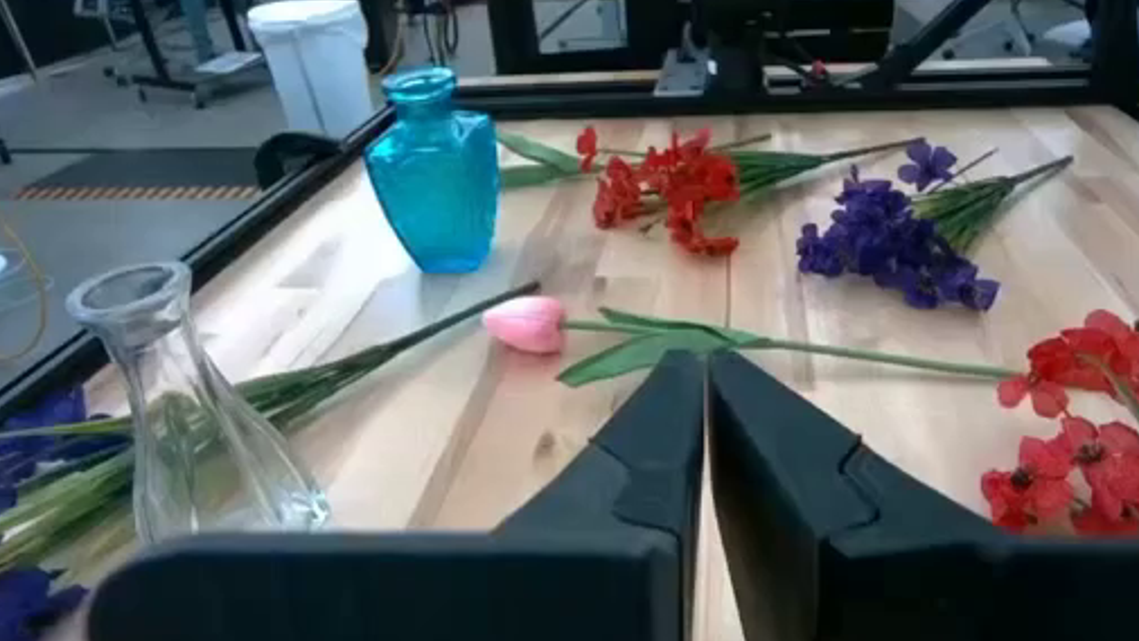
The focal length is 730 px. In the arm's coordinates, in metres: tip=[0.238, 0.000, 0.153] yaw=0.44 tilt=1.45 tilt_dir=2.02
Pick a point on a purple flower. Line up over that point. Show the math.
Purple flower: pixel (28, 608)
Going straight down, the gripper lands: below the image
Error right in the image ≈ -0.238 m
Error up in the image ≈ 0.084 m
Image right, in the arm's axes = (cos(yaw), sin(yaw)) = (cos(0.44), sin(0.44)) = (0.905, 0.426)
Image up, in the arm's axes = (-sin(yaw), cos(yaw)) = (-0.426, 0.905)
Move = error right × image right + error up × image up = -0.238 × (0.905, 0.426) + 0.084 × (-0.426, 0.905) = (-0.251, -0.025) m
New position = tip + move = (0.238, 0.000) + (-0.251, -0.025) = (-0.013, -0.025) m
Length of the move = √((-0.251)² + (-0.025)²) = 0.252 m
Lined up before moving (within 0.02 m)? 0.252 ≥ 0.02, so no
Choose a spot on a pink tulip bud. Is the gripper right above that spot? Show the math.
Pink tulip bud: pixel (524, 321)
Going straight down, the gripper lands: below the image
Error right in the image ≈ -0.078 m
Error up in the image ≈ 0.240 m
Image right, in the arm's axes = (cos(yaw), sin(yaw)) = (cos(0.44), sin(0.44)) = (0.905, 0.426)
Image up, in the arm's axes = (-sin(yaw), cos(yaw)) = (-0.426, 0.905)
Move = error right × image right + error up × image up = -0.078 × (0.905, 0.426) + 0.240 × (-0.426, 0.905) = (-0.173, 0.184) m
New position = tip + move = (0.238, 0.000) + (-0.173, 0.184) = (0.065, 0.184) m
Length of the move = √((-0.173)² + 0.184²) = 0.253 m
Lined up (within 0.02 m)? 0.253 ≥ 0.02, so no
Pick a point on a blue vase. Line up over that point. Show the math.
Blue vase: pixel (434, 170)
Going straight down, the gripper lands: below the image
Error right in the image ≈ -0.140 m
Error up in the image ≈ 0.331 m
Image right, in the arm's axes = (cos(yaw), sin(yaw)) = (cos(0.44), sin(0.44)) = (0.905, 0.426)
Image up, in the arm's axes = (-sin(yaw), cos(yaw)) = (-0.426, 0.905)
Move = error right × image right + error up × image up = -0.140 × (0.905, 0.426) + 0.331 × (-0.426, 0.905) = (-0.268, 0.240) m
New position = tip + move = (0.238, 0.000) + (-0.268, 0.240) = (-0.030, 0.240) m
Length of the move = √((-0.268)² + 0.240²) = 0.360 m
Lined up before moving (within 0.02 m)? 0.360 ≥ 0.02, so no
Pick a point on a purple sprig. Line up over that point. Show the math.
Purple sprig: pixel (880, 244)
Going straight down, the gripper lands: below the image
Error right in the image ≈ 0.122 m
Error up in the image ≈ 0.287 m
Image right, in the arm's axes = (cos(yaw), sin(yaw)) = (cos(0.44), sin(0.44)) = (0.905, 0.426)
Image up, in the arm's axes = (-sin(yaw), cos(yaw)) = (-0.426, 0.905)
Move = error right × image right + error up × image up = 0.122 × (0.905, 0.426) + 0.287 × (-0.426, 0.905) = (-0.012, 0.312) m
New position = tip + move = (0.238, 0.000) + (-0.012, 0.312) = (0.226, 0.312) m
Length of the move = √((-0.012)² + 0.312²) = 0.312 m
Lined up before moving (within 0.02 m)? 0.312 ≥ 0.02, so no
